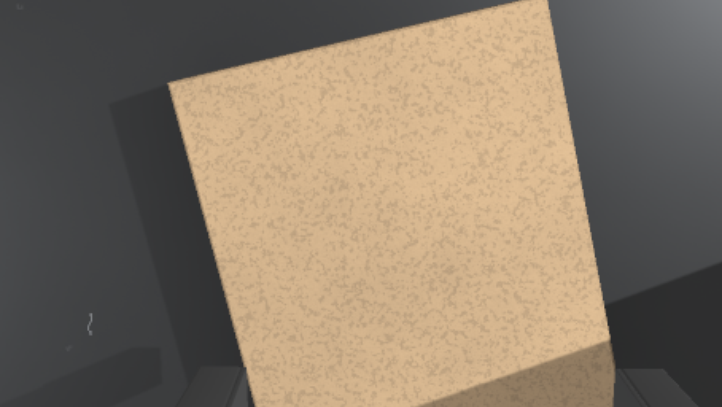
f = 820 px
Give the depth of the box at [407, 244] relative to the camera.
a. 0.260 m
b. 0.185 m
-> a.
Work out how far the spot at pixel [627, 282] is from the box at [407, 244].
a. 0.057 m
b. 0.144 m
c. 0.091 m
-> c.
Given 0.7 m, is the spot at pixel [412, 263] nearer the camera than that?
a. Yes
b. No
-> a.
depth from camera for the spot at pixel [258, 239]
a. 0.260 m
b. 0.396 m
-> a.
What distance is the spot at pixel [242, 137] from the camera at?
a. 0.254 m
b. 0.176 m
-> a.
